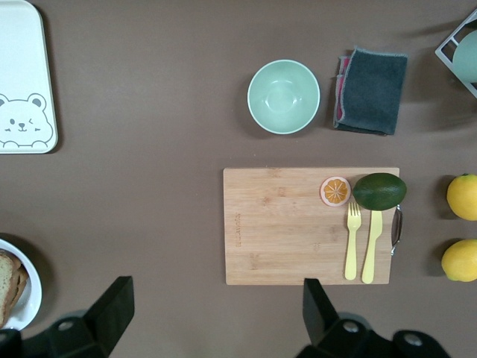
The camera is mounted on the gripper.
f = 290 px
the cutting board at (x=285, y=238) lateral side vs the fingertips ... Right
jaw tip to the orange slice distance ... 43 centimetres
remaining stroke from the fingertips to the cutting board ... 40 centimetres
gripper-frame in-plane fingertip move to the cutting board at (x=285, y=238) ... Right: 10 centimetres, down: 10 centimetres
